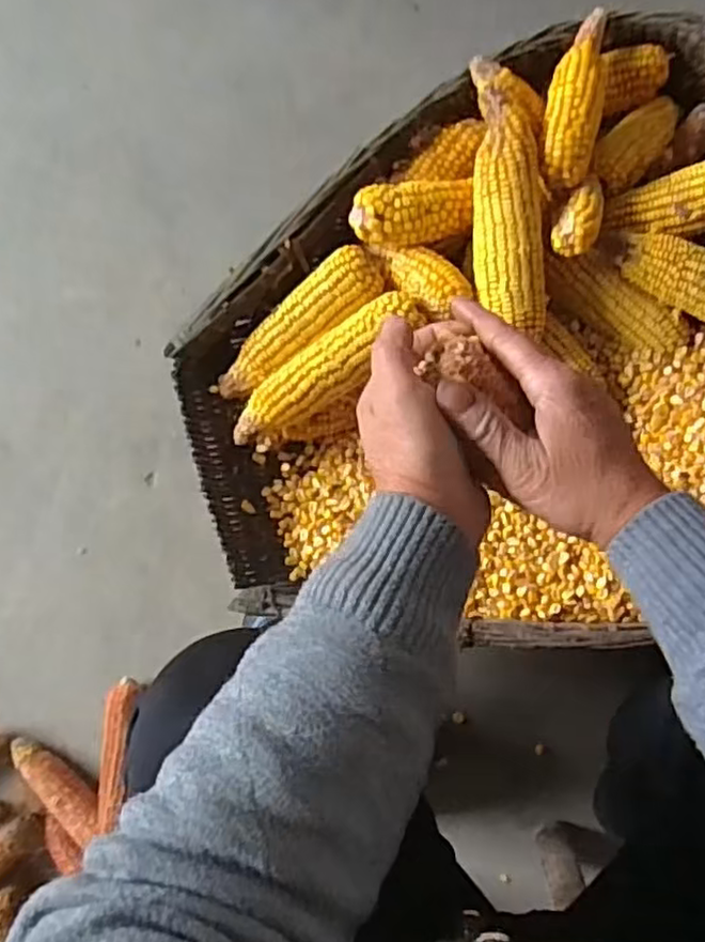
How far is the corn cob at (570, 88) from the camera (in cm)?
61.2
